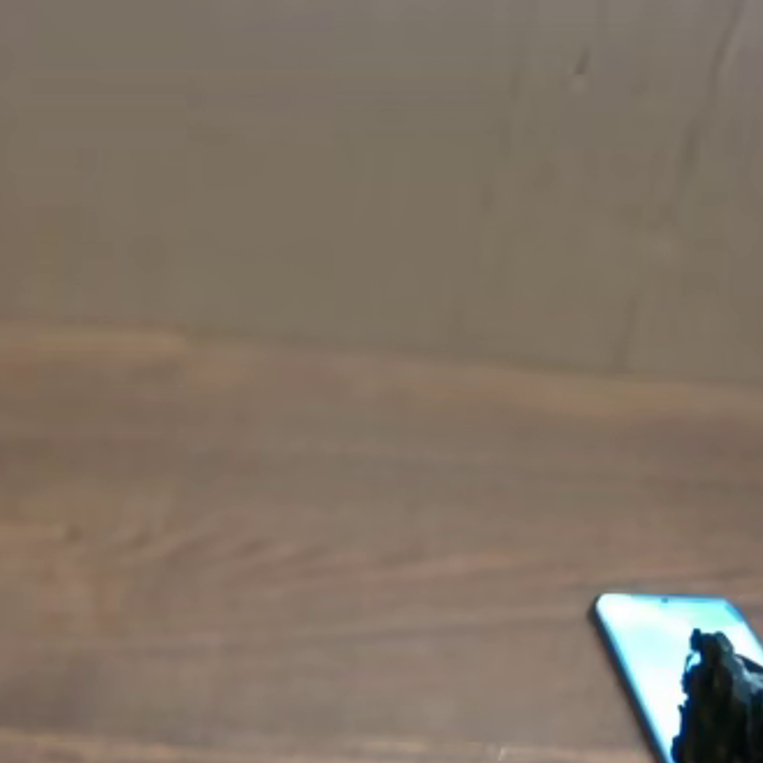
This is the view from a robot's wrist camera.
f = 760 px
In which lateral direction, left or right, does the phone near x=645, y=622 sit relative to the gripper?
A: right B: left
A
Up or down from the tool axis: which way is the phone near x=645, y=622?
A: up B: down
B
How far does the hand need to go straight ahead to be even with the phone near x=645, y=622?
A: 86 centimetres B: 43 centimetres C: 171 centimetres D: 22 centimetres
D
